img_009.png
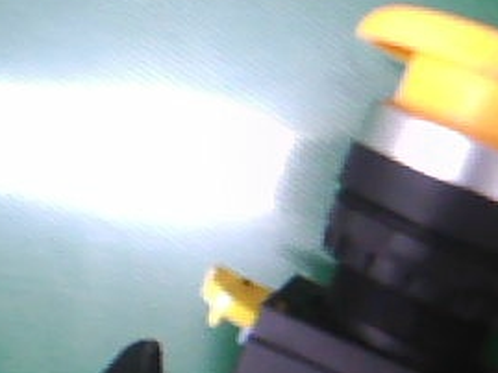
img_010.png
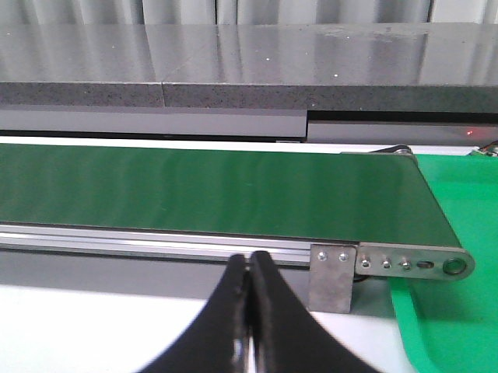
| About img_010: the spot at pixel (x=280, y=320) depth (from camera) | 77 mm |
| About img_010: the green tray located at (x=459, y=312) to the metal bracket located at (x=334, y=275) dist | 108 mm |
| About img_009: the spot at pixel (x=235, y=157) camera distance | 150 mm |
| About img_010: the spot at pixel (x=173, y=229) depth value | 304 mm |
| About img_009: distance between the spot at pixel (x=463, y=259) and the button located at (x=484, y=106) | 18 mm |
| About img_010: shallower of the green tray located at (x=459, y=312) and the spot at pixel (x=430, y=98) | the green tray located at (x=459, y=312) |
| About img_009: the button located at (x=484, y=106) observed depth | 104 mm |
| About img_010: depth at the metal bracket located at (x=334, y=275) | 296 mm |
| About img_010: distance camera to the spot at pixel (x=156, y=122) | 619 mm |
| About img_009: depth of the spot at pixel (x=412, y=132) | 105 mm |
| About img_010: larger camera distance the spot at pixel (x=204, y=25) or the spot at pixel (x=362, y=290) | the spot at pixel (x=204, y=25) |
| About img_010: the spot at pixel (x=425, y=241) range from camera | 283 mm |
